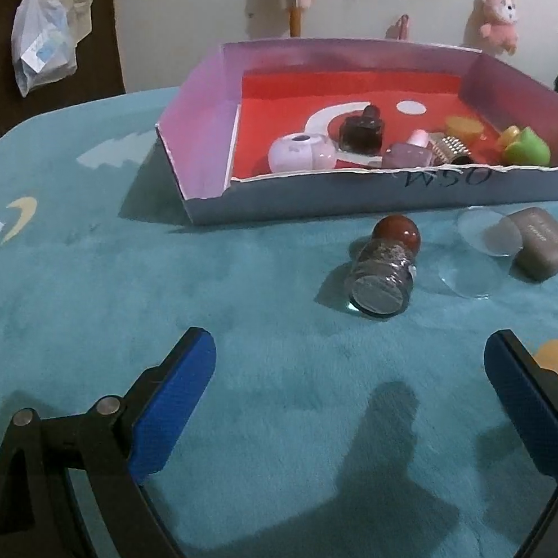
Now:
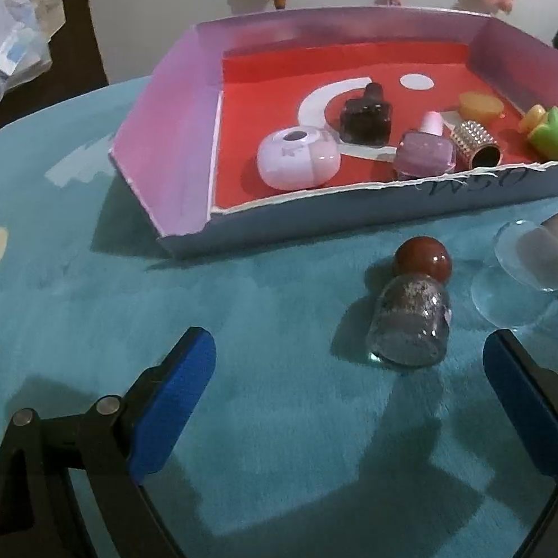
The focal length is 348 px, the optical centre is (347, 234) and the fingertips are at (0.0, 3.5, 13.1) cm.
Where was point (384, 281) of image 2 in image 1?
[362, 247]
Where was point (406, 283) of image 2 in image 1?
[379, 243]
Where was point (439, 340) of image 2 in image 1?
[404, 288]
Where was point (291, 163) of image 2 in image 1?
[296, 157]
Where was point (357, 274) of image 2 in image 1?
[342, 247]
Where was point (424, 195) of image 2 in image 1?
[401, 185]
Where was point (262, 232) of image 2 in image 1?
[267, 206]
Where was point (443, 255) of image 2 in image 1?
[414, 232]
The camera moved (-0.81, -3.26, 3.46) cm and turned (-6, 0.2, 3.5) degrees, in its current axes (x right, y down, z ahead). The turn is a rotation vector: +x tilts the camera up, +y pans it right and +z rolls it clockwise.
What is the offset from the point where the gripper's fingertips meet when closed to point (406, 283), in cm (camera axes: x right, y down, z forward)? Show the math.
Match in image 1: (379, 243)
Lens distortion: small
Without the rotation = (379, 243) rotated by (6, -0.2, -3.5) degrees = (377, 205)
Parallax in y = 205 − 283 = -78 px
Pixels from centre = 205 − 234 = -29 px
Depth = (focal length × move down − pixels from centre × move ahead) / parallax = (348 × (-3.26) − (-29) × 3.46) / (-78) = (-1134.48 − (-100.34)) / (-78) = -1034.14 / (-78) = 13.3 cm
Right of the camera = (x − centre x) × depth / focal length = (406 − 347) × 13.3 / 348 = 2.3 cm
Down from the camera = (y − centre y) × depth / focal length = (283 − 234) × 13.3 / 348 = 1.9 cm
Offset = (right, down, depth) − fingertips = (2.3, 1.9, 13.3) − (0.0, 3.5, 13.1) = (2.3, -1.6, 0.2) cm
Between the fingers? maybe
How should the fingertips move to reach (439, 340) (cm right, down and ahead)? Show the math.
Match in image 1: (404, 288)
Lens distortion: small
Without the rotation = (404, 288) rotated by (6, -0.2, -3.5) degrees = (404, 248)
Parallax in y = 248 − 340 = -92 px
Pixels from centre = 248 − 234 = 14 px
Depth = (focal length × move down − pixels from centre × move ahead) / parallax = (348 × (-3.26) − 14 × 3.46) / (-92) = (-1134.48 − 48.44) / (-92) = -1182.92 / (-92) = 12.9 cm
Right of the camera ≈ 3.6 cm
Down from the camera ≈ 4.1 cm
Offset = (right, down, depth) − fingertips = (3.6, 4.1, 12.9) − (0.0, 3.5, 13.1) = (3.6, 0.6, -0.2) cm
Between the fingers? maybe
